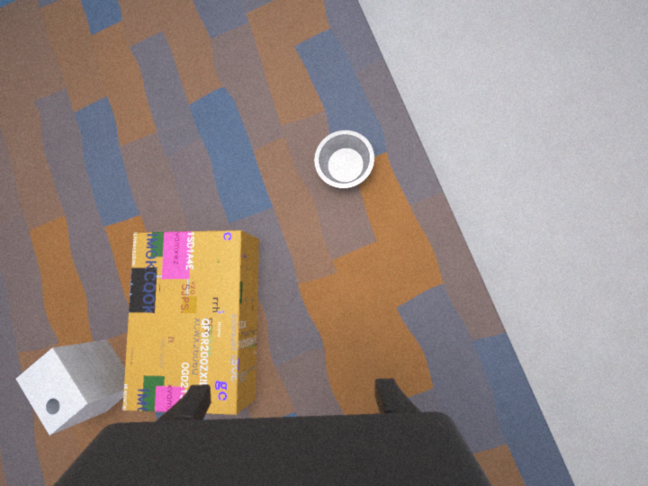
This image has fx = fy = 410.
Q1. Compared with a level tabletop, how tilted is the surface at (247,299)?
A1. 90 deg

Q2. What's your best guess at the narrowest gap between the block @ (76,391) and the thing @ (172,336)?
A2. 0.022 m

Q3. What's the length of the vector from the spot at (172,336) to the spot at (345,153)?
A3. 0.245 m

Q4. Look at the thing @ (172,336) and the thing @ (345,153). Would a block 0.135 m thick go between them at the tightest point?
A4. no

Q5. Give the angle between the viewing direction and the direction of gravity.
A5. 11 deg

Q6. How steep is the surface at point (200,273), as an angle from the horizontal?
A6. 0 deg

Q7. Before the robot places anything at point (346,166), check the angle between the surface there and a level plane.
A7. 0 deg

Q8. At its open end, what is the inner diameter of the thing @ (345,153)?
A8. 0.051 m

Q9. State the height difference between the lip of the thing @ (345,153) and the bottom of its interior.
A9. 0.019 m

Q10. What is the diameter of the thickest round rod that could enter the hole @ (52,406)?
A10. 0.014 m

